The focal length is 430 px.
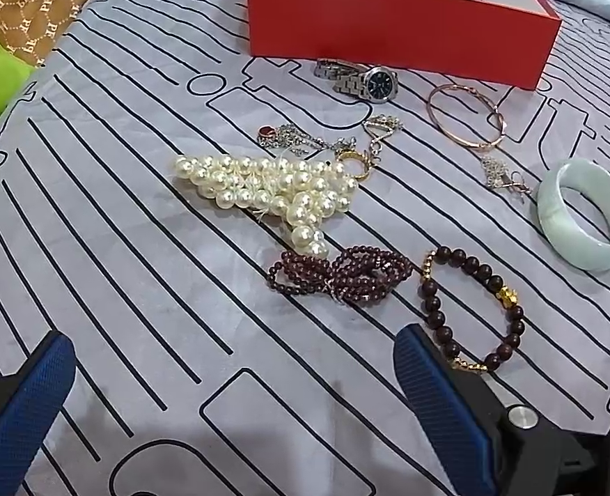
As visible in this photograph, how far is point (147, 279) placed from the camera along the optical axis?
7.68 inches

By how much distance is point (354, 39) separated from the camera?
272 mm

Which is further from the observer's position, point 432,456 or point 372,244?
point 372,244

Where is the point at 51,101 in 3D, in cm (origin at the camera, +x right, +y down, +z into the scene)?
(-17.6, -10.2, 25.1)

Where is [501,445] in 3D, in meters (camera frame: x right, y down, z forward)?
(0.041, 0.040, 0.074)

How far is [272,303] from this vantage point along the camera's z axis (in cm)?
19.5

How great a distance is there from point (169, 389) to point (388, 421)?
0.094 metres

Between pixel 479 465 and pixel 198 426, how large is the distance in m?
0.124

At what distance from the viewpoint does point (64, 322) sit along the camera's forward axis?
178mm

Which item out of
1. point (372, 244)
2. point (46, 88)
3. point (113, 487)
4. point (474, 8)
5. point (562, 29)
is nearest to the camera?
point (113, 487)

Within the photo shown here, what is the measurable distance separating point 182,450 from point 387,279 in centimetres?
11.8

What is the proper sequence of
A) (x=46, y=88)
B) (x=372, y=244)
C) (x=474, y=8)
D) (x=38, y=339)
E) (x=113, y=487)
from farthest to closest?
(x=46, y=88), (x=474, y=8), (x=372, y=244), (x=38, y=339), (x=113, y=487)

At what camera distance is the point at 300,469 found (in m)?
0.157

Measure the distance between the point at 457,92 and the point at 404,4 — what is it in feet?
0.243

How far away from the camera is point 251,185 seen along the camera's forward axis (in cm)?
20.9

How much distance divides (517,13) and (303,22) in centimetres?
15.3

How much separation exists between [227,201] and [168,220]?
0.033 meters

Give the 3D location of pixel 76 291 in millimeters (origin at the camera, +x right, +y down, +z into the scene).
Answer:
(-110, 23, 187)

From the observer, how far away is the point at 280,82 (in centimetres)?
27.4

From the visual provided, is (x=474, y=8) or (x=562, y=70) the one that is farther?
(x=562, y=70)

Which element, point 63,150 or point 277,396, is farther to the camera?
point 63,150

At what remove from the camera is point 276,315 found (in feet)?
0.629

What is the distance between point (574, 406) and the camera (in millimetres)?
173
